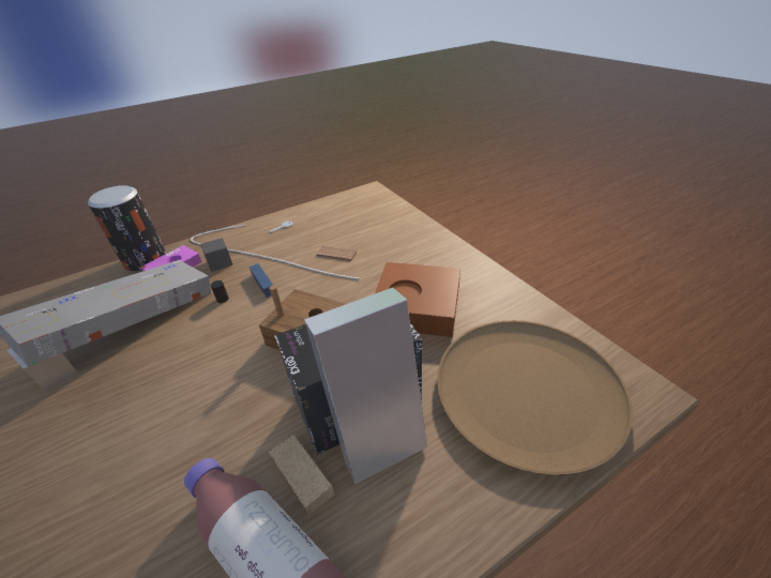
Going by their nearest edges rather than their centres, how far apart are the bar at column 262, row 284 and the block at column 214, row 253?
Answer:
About 5 centimetres.
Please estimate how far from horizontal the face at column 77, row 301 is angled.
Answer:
About 13°.
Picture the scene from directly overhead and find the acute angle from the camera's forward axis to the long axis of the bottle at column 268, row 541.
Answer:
About 47°.
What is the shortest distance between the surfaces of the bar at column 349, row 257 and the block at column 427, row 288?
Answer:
About 8 centimetres.
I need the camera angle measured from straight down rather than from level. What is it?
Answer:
About 51°.
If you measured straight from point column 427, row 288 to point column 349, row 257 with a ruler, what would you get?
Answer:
About 17 centimetres.
